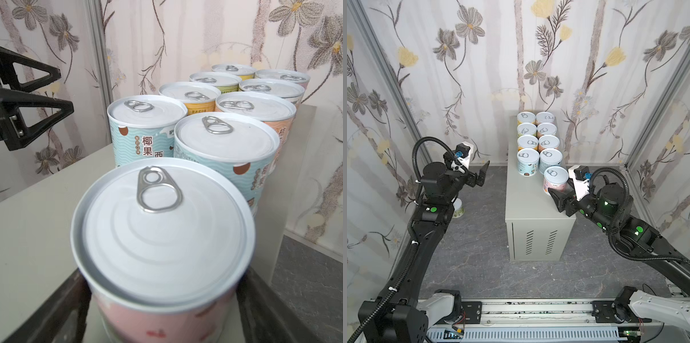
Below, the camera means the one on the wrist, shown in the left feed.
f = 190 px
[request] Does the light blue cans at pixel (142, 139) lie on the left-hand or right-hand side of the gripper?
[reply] Left
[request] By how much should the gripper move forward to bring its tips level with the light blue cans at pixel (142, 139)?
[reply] 90 millimeters
